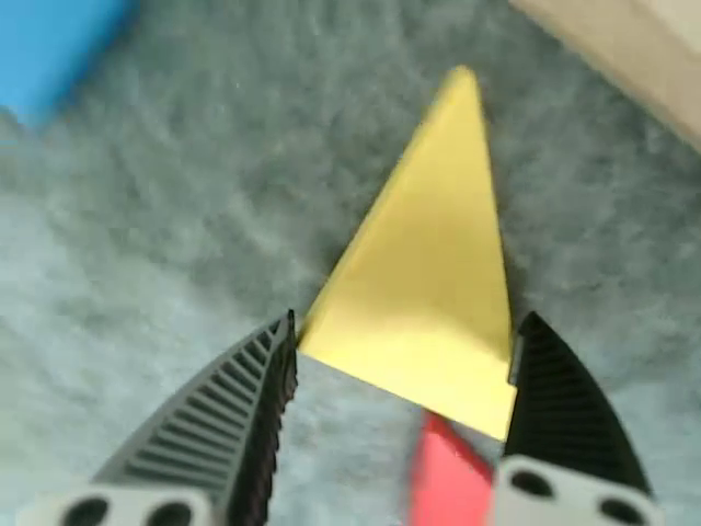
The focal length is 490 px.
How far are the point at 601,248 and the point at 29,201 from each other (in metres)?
0.13

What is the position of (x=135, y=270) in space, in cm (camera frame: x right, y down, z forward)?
(-5.1, 0.1, 11.9)

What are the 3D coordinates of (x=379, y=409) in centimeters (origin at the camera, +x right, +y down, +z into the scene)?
(0.9, 4.0, 13.9)

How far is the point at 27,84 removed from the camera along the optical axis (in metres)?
0.10

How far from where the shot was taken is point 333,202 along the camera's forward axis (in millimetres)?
113

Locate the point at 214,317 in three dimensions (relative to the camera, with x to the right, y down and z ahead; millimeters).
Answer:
(-34, 13, 125)

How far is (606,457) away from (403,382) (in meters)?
0.06

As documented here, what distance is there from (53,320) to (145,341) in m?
0.02

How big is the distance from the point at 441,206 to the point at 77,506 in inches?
3.35

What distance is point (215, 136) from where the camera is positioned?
0.348ft

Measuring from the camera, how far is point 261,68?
0.330ft

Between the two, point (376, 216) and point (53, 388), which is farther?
point (53, 388)

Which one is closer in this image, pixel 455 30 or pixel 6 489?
pixel 455 30

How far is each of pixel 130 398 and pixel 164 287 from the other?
0.04 meters

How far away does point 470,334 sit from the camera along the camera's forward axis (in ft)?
0.40

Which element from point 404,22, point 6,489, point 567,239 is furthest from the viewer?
point 6,489

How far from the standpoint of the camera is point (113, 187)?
0.362 feet

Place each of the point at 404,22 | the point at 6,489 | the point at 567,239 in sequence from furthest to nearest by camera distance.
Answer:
the point at 6,489
the point at 567,239
the point at 404,22

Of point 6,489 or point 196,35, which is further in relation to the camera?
point 6,489

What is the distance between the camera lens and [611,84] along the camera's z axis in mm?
104

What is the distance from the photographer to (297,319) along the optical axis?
0.13m

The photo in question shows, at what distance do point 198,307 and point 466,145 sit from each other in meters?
0.07

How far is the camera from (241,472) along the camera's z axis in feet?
0.26
